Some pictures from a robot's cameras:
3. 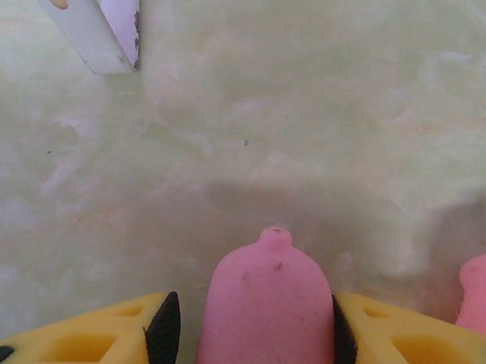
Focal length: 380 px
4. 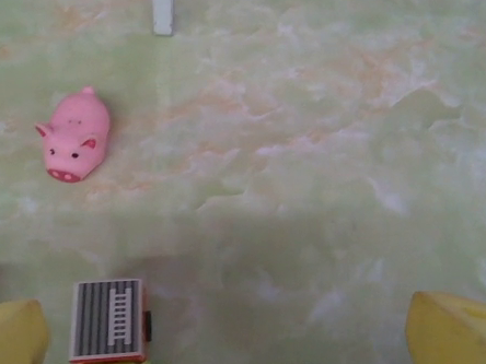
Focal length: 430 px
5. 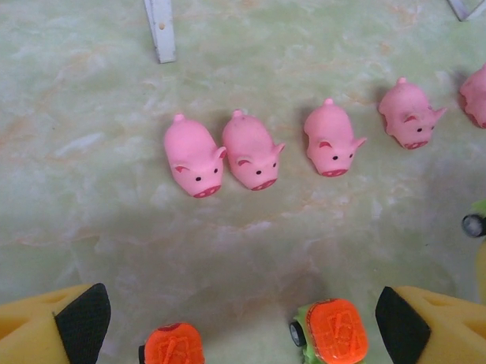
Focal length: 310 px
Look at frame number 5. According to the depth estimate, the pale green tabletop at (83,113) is 7.9 inches from the camera.
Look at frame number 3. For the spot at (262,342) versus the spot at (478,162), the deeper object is the spot at (478,162).
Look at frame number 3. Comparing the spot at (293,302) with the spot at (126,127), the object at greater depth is the spot at (126,127).
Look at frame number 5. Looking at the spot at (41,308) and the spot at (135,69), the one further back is the spot at (135,69).
